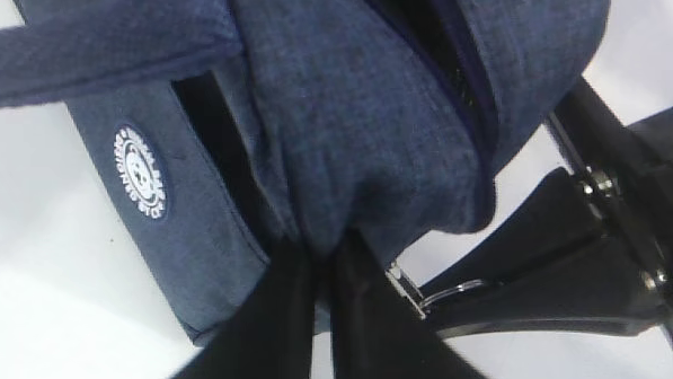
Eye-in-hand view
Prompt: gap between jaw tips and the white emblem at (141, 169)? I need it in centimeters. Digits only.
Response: 5.4

